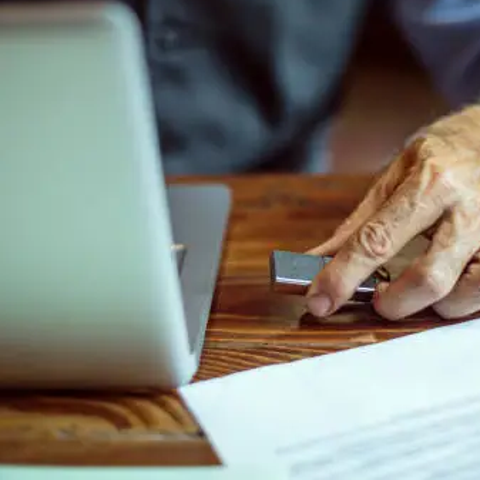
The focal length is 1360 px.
The estimate for the length of the metal usb drive at x=305, y=272 is 2 in.
In camera coordinates, the silver laptop base has a depth of 27 in.
